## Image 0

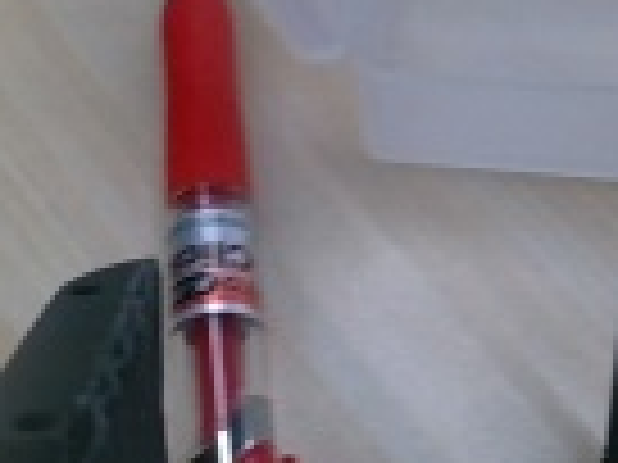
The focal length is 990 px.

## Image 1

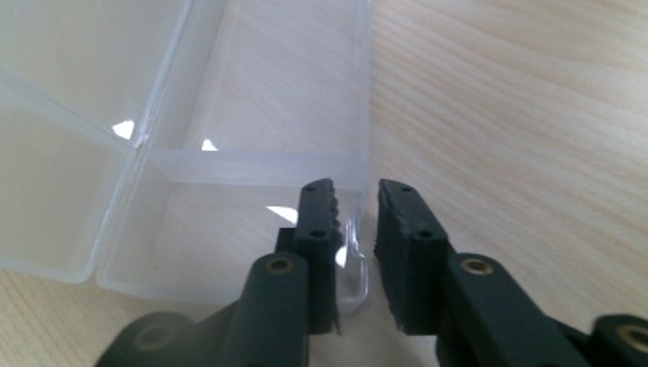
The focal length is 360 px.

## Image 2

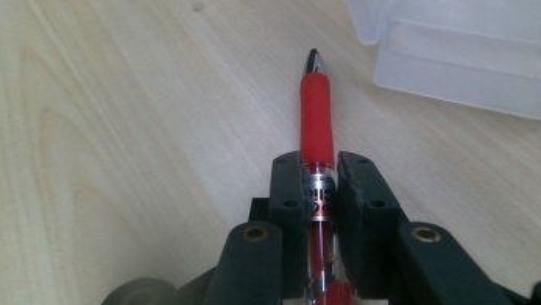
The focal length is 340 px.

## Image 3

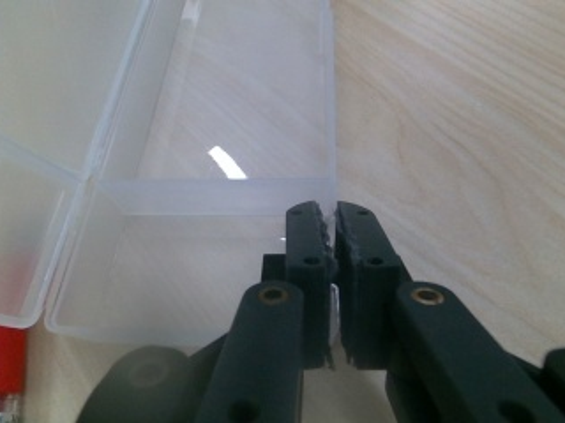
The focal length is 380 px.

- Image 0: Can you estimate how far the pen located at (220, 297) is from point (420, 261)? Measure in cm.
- Estimated: 2.8 centimeters.
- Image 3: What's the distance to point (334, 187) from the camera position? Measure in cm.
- I'd estimate 12.6 centimeters.
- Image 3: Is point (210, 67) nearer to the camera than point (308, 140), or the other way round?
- Point (308, 140) is closer to the camera.
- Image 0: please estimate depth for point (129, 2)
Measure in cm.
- Roughly 16.9 centimeters.
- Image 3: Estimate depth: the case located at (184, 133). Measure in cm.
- Around 14.4 centimeters.
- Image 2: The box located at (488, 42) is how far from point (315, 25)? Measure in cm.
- approx 7.6 centimeters
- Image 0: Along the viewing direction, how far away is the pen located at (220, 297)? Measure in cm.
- The camera is 12.7 centimeters from the pen located at (220, 297).
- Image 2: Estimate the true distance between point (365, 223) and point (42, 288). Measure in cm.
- About 10.4 centimeters.
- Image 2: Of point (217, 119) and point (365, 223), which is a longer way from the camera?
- Point (217, 119) is further away.
